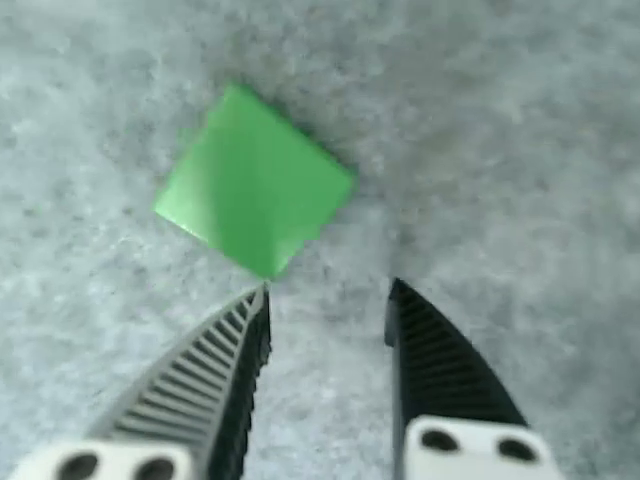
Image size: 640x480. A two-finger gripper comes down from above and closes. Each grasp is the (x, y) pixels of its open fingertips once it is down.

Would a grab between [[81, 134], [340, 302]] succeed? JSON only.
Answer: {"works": true}

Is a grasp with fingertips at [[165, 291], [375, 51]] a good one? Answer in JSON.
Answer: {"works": true}

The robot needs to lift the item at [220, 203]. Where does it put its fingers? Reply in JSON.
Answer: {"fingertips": [[153, 109], [346, 245]]}

